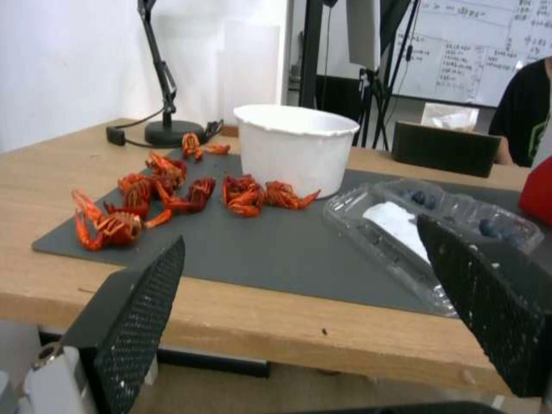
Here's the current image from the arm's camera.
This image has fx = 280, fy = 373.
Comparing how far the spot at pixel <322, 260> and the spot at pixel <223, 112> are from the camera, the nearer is the spot at pixel <322, 260>.
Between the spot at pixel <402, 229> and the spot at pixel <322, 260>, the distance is 10.6 cm.
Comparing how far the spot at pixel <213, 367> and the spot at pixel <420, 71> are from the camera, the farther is the spot at pixel <420, 71>.
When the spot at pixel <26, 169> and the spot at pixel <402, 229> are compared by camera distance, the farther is the spot at pixel <26, 169>.
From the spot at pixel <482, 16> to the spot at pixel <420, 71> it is 54.2 cm.
